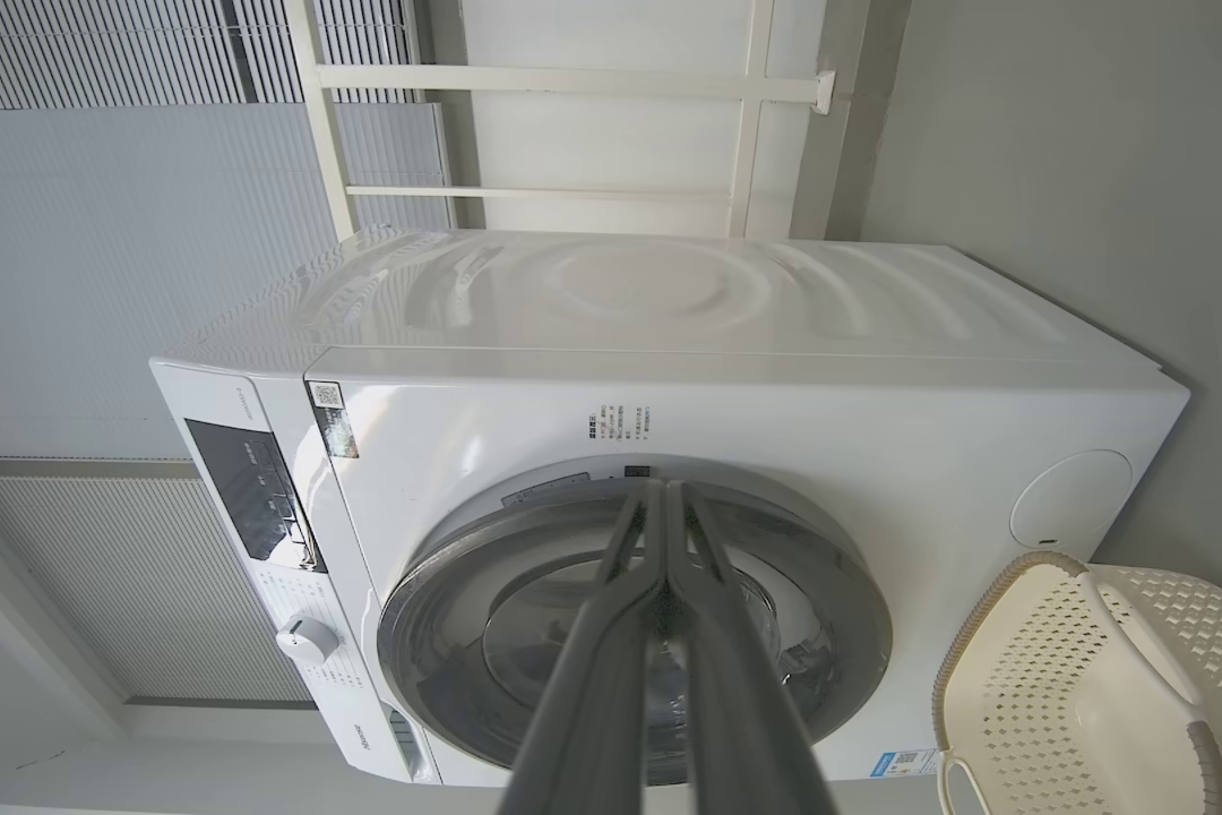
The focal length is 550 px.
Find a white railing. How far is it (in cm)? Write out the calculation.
Position in the image: (753, 86)
Endpoints: (309, 119), (759, 119)
Span in the image = 759 - 309 = 450 px
Real span ≈ 79.7 cm
Depth = focal length · real span / span in the image = 550 · 79.7 / 450 = 97.4 cm
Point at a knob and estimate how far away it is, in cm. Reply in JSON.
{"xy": [304, 637], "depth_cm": 51.3}
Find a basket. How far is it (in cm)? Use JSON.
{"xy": [1125, 700], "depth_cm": 49.2}
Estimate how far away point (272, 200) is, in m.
1.082
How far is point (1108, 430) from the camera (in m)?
0.408
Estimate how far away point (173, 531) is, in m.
1.462
